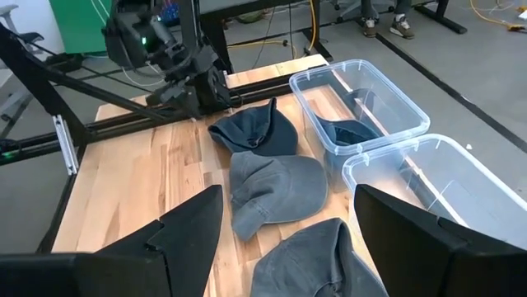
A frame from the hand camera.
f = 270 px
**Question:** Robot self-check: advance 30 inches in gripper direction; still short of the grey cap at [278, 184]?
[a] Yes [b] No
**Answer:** b

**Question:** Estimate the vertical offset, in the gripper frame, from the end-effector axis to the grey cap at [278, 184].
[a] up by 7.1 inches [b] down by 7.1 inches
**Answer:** b

